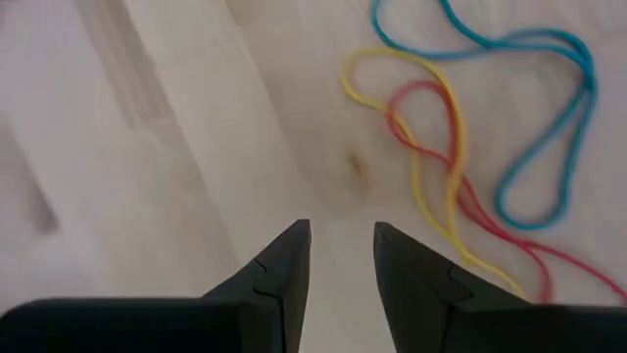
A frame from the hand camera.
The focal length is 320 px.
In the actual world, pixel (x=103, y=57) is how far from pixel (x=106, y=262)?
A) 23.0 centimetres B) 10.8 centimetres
B)

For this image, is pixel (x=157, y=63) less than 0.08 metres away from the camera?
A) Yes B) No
B)

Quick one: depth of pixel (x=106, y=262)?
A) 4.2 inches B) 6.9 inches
B)

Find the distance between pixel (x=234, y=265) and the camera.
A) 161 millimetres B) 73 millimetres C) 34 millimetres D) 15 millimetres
A)

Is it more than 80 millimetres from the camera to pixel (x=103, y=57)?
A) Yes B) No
A)

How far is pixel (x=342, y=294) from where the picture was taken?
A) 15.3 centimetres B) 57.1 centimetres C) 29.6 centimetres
A)

